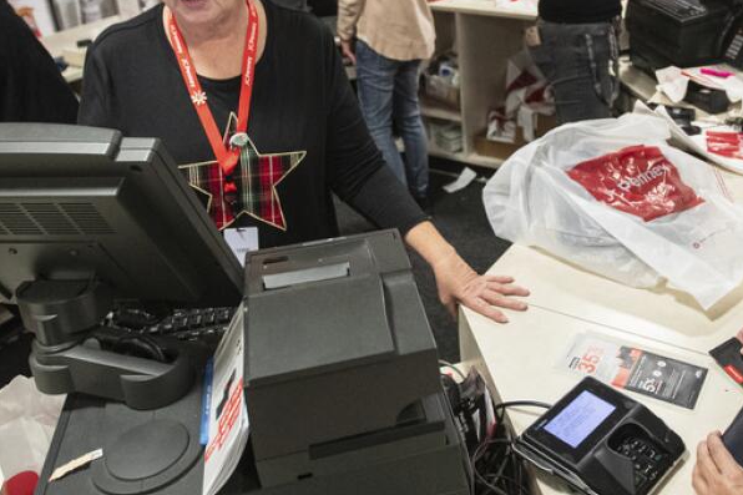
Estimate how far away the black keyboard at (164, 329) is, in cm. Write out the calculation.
Edges: (100, 334), (223, 334)
Physical size ≈ 14.9 cm
Size in pixels = 223 - 100 = 123 px
Focal length ≈ 770 px
Distance from the camera = focal length · physical size / size in pixels = 770 · 14.9 / 123 = 93.3 cm
